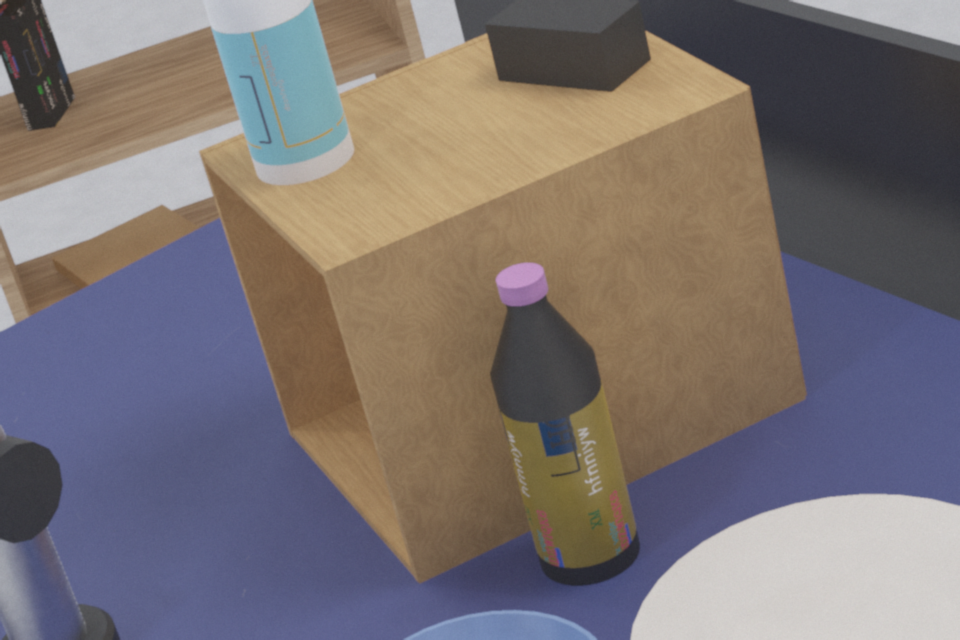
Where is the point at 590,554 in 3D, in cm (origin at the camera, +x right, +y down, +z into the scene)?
(7.1, 15.1, 146.4)

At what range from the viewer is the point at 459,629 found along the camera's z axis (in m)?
1.390

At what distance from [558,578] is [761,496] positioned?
150 mm

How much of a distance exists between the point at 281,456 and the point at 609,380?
30.0 centimetres

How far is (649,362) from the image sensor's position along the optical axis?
1.534 metres

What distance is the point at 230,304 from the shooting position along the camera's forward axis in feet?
6.332

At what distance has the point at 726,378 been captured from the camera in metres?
1.568

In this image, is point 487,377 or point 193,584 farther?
point 193,584

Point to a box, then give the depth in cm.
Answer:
(569, 43), 153.1 cm

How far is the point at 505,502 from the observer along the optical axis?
152.6 centimetres

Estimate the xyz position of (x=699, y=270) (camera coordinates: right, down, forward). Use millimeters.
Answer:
(147, -33, 1524)

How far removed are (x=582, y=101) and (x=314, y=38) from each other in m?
0.186

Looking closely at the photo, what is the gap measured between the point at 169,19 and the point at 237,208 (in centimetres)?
358.1

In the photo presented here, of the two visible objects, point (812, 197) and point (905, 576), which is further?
point (812, 197)

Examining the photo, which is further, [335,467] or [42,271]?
[42,271]

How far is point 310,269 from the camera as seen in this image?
1.670 metres

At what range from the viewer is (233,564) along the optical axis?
159.1 cm

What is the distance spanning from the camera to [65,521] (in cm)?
169.1
